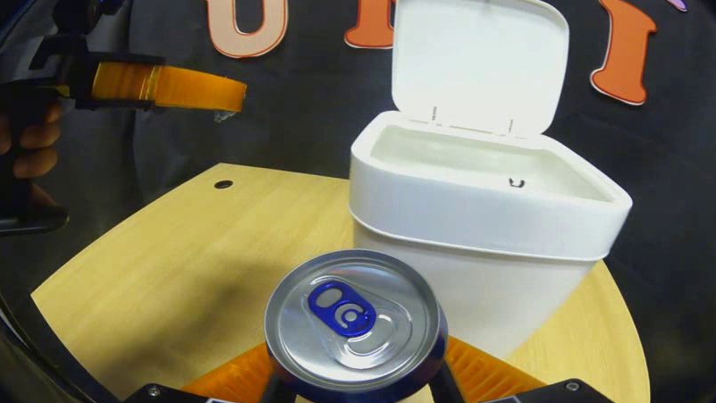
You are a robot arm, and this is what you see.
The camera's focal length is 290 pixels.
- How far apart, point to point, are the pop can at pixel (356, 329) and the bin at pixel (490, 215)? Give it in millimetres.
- 100 millimetres.
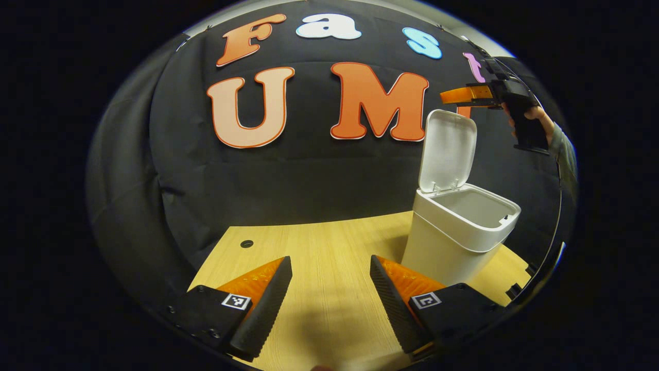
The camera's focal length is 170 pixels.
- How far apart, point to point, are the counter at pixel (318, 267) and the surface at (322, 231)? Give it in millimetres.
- 196 millimetres.
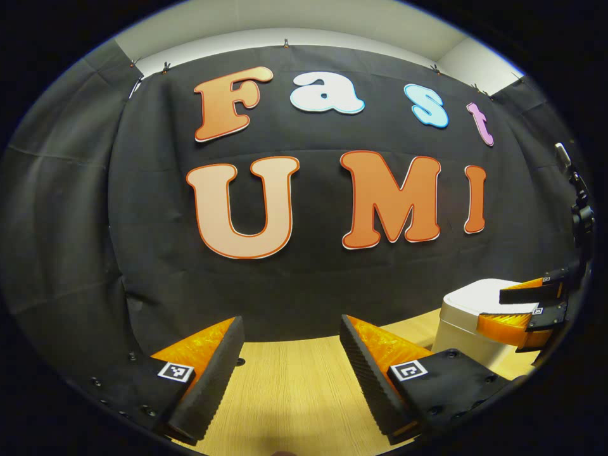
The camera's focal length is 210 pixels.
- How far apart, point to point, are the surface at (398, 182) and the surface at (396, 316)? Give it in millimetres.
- 529 millimetres.
